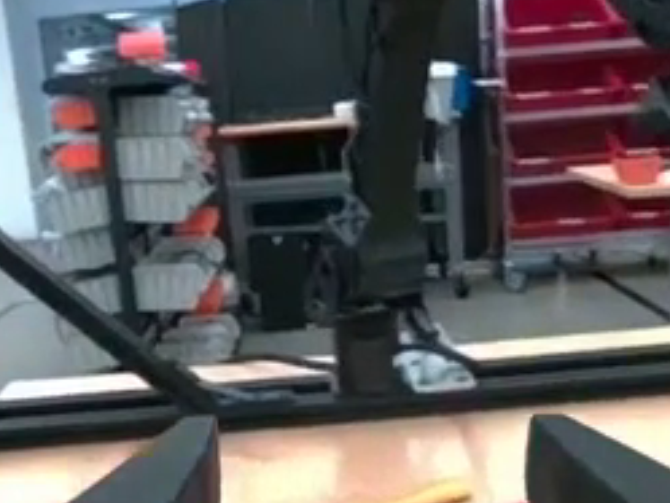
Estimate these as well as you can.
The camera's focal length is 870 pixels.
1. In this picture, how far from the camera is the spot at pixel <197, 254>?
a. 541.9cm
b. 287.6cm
b.
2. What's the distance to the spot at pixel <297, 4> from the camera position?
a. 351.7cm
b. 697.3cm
a.
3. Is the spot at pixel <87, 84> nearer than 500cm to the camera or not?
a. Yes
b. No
a.
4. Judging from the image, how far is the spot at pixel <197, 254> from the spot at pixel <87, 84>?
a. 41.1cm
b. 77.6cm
b.
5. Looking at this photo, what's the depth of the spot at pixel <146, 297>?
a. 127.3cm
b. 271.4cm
b.
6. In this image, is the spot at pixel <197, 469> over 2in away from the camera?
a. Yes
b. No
a.
